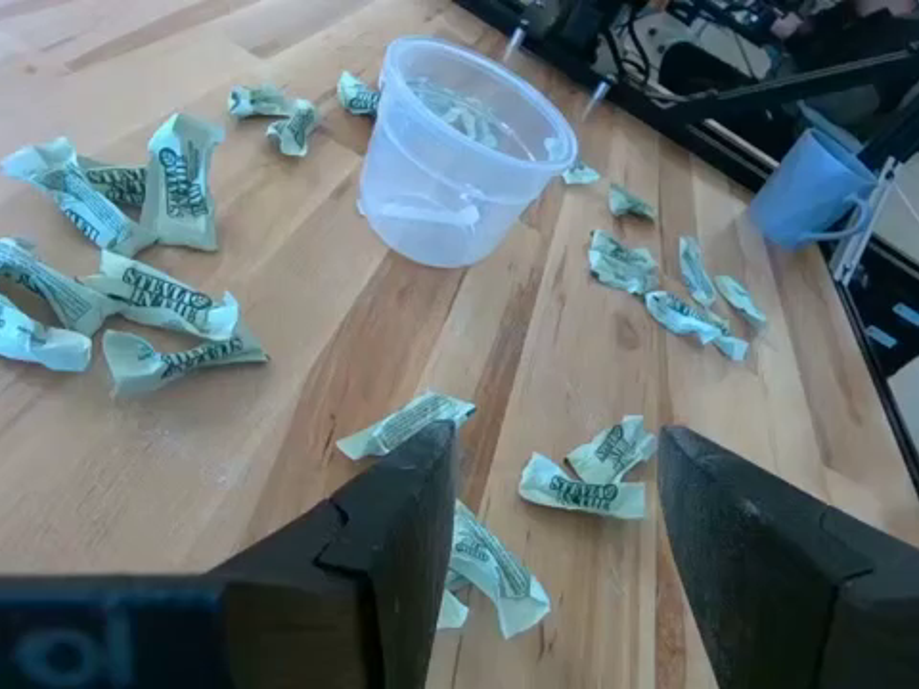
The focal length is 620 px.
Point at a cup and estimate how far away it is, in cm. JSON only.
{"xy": [454, 148], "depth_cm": 27.7}
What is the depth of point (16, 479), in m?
0.185
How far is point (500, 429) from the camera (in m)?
0.292
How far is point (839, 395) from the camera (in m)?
0.483
